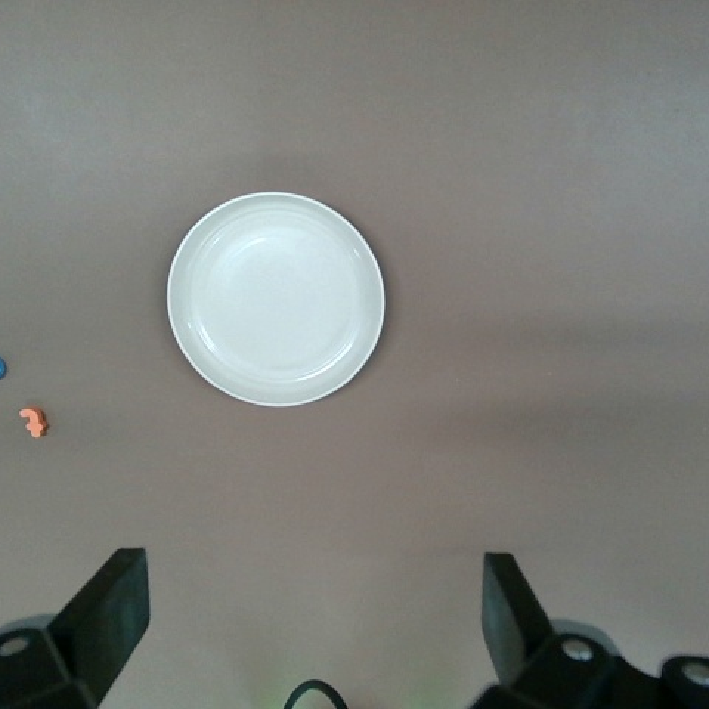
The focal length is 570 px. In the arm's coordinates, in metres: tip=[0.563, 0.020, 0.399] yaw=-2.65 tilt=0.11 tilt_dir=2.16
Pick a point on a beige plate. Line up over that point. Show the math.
Beige plate: at (276, 299)
Spot straight below the gripper: (338, 325)
Offset right in the image ≈ -0.058 m
Offset up in the image ≈ 0.027 m
Image right, in the arm's axes = (cos(yaw), sin(yaw)) = (cos(-2.65), sin(-2.65)) = (-0.882, -0.472)
Image up, in the arm's axes = (-sin(yaw), cos(yaw)) = (0.472, -0.882)
Move = offset right × image right + offset up × image up = -0.058 × (-0.882, -0.472) + 0.027 × (0.472, -0.882) = (0.064, 0.004) m
Target = tip + move = (0.563, 0.020) + (0.064, 0.004) = (0.627, 0.024) m
Distance to move = √(0.064² + 0.004²) = 0.064 m
Lined up before the move (within 0.02 m)? 0.064 ≥ 0.02, so no
